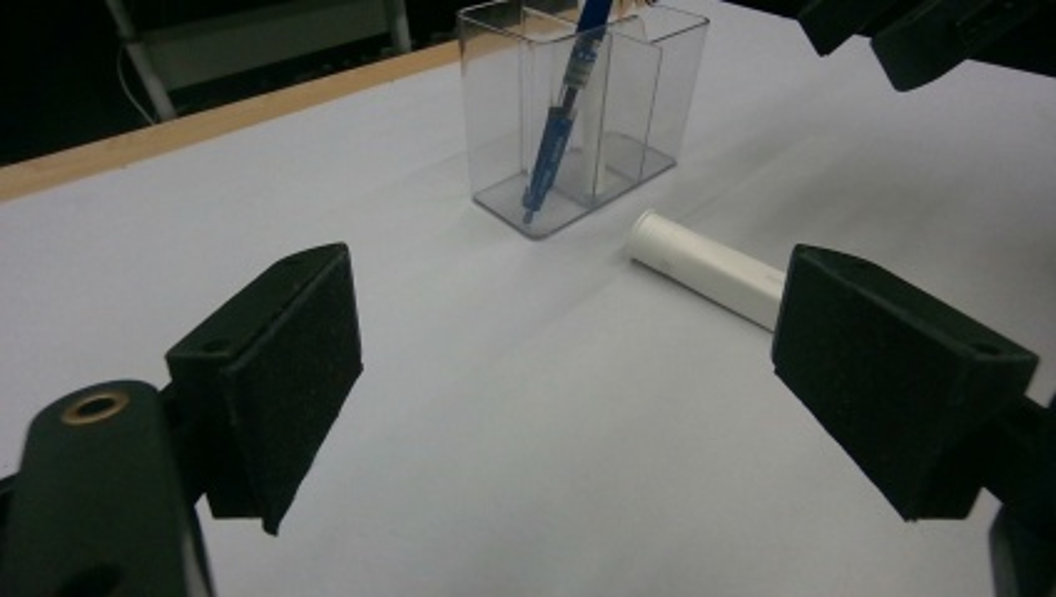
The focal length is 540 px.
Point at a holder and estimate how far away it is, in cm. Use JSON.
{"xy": [631, 98], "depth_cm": 27.5}
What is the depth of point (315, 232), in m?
0.30
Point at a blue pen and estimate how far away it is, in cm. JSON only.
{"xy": [536, 190], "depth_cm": 27.3}
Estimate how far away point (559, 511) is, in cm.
18.3
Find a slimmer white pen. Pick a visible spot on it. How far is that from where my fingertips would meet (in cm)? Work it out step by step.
Where the fingertips would meet: pixel (552, 275), depth ~ 10.8 cm
Slimmer white pen: pixel (698, 262), depth ~ 24.7 cm
Forward = object depth - fingertip depth = 24.7 - 10.8 = 13.9 cm
Right of the fingertips ~ 7.3 cm
Down from the fingertips ~ -1.2 cm
Total distance = sqrt(forward**2 + right**2 + down**2) = sqrt(13.9**2 + 7.3**2 + (-1.2)**2) = 15.7 cm
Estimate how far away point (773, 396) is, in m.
0.22
